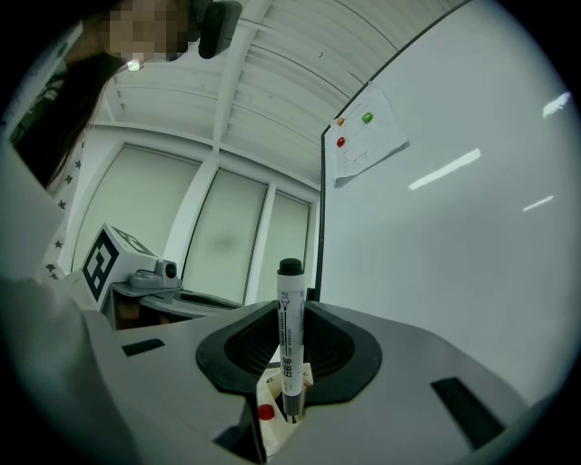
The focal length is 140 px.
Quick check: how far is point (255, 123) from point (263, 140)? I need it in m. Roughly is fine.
Roughly 0.2 metres
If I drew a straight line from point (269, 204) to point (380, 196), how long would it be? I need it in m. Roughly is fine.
Roughly 1.7 metres
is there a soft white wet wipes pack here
No
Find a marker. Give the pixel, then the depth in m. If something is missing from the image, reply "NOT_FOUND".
(289, 336), 0.1 metres
